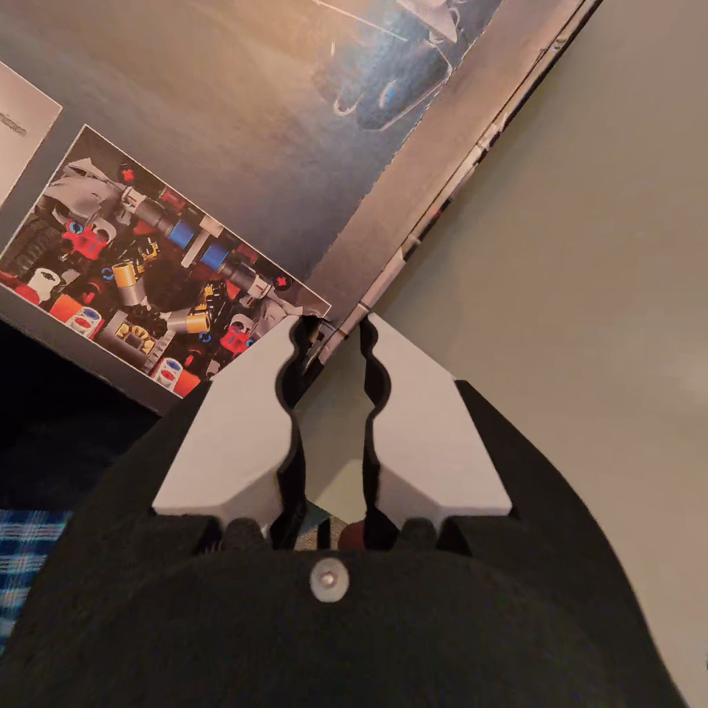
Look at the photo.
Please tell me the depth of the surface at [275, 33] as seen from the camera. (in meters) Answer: 0.100
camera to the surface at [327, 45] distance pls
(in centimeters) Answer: 10.2
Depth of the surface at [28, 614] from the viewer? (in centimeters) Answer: 4.7
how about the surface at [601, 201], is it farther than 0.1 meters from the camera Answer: Yes.
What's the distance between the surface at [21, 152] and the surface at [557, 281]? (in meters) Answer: 0.239
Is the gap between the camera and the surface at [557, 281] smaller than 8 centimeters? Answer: No.
